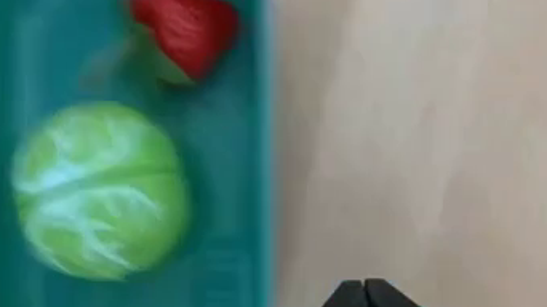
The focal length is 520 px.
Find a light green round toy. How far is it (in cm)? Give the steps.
Position in the image: (101, 186)
Edges: (75, 106), (125, 276)
Size in pixels = √((125 - 75)² + (276 - 106)²) = 177 px
True size ≈ 5.2 cm
Distance = focal length × true size / size in pixels = 520 × 5.2 / 177 = 15.3 cm
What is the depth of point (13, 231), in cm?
18.1
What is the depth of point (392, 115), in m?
0.19
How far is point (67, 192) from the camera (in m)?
0.14
